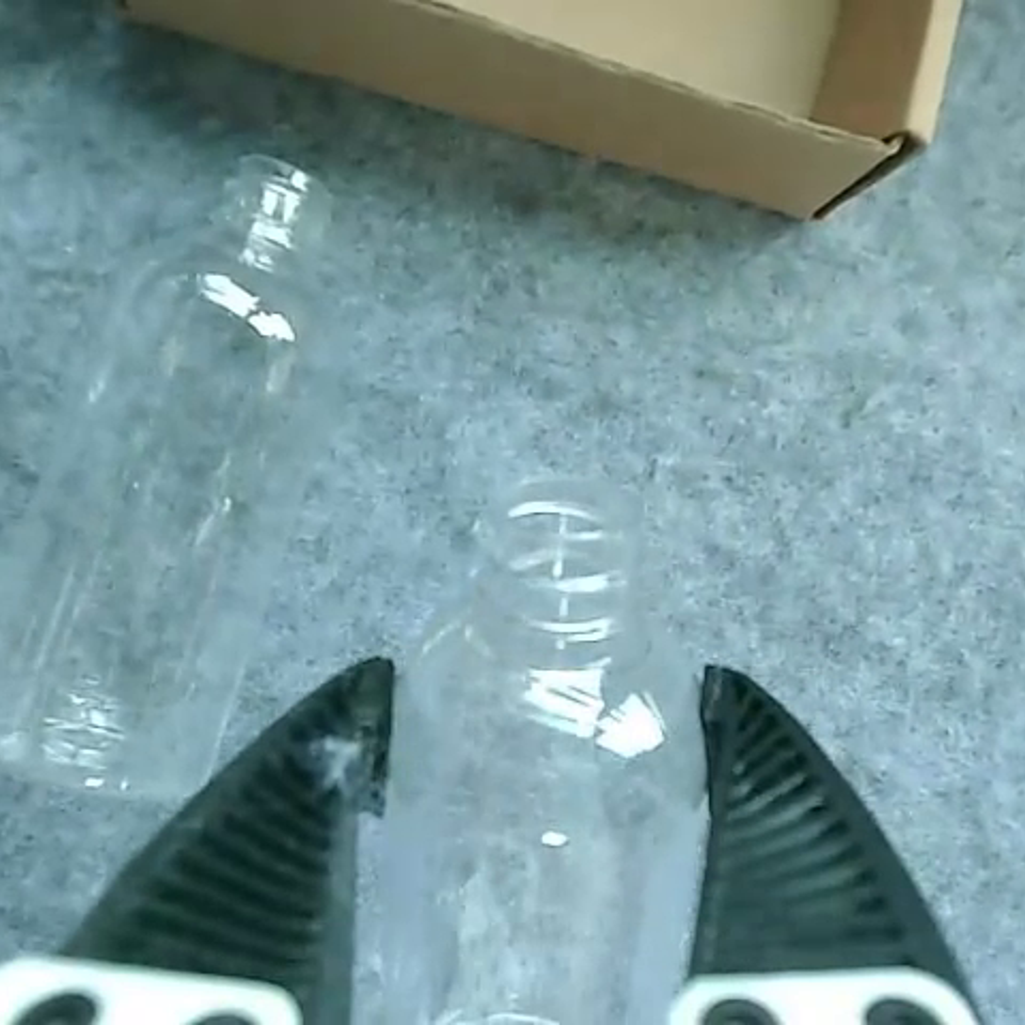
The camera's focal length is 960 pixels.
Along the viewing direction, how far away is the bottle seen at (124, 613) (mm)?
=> Roughly 187 millimetres from the viewpoint.
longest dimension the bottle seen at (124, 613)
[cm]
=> Probably 12.9 centimetres.
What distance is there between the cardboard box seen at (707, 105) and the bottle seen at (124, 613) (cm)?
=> Best guess: 14.5 centimetres.
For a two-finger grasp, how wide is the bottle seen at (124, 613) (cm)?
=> Around 4.3 centimetres, I'd say.
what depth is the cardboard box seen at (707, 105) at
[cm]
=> 17.3 centimetres or so.
